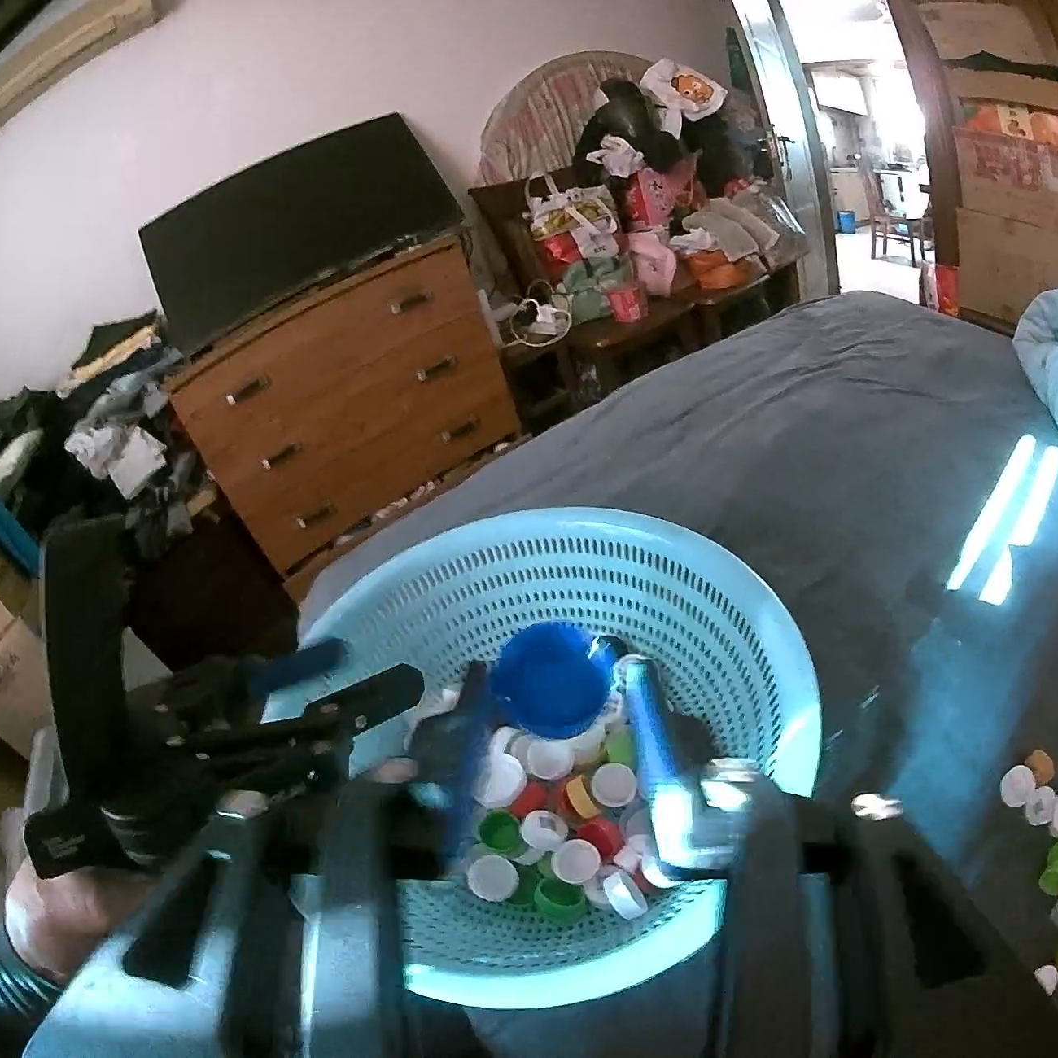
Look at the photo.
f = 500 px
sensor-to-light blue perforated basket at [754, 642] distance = 11.1 in.
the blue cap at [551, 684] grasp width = 1.1 in.
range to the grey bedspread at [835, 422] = 22.9 in.
